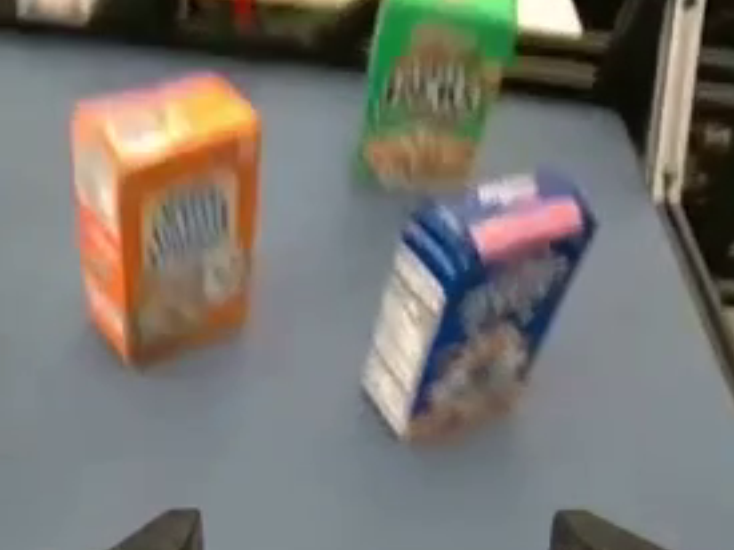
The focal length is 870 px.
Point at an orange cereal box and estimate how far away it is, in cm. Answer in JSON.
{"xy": [166, 137], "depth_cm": 35.5}
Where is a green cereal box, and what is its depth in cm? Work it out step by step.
Location: (449, 12)
Endpoints: (370, 71), (497, 90)
Apparent size = sqrt((497 - 370)^2 + (90 - 71)^2) = 128 px
Real size: about 7.3 cm
Depth = focal length * real size / apparent size = 870 * 7.3 / 128 = 49.6 cm
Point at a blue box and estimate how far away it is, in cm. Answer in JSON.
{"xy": [492, 241], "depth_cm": 33.8}
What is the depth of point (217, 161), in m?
0.371
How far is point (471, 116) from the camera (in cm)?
50.7
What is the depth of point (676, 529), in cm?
41.5
